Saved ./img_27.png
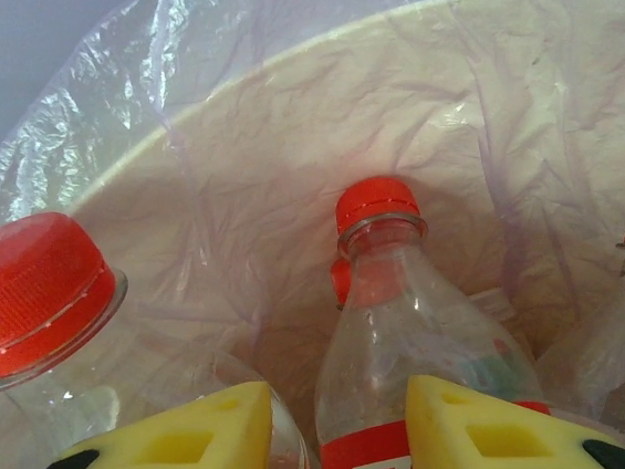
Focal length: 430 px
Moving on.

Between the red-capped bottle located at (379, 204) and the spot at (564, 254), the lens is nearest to the red-capped bottle located at (379, 204).
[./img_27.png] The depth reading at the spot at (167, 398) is 4.1 inches.
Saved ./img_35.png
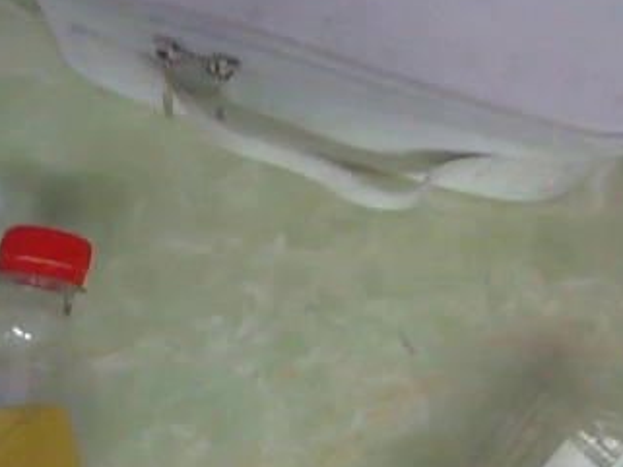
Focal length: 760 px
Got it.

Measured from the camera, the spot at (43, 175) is 13.0 inches away.
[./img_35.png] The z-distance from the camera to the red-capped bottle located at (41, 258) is 11.0 inches.
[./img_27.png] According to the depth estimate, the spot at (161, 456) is 2.8 inches from the camera.
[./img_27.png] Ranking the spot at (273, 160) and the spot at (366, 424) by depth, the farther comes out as the spot at (273, 160).
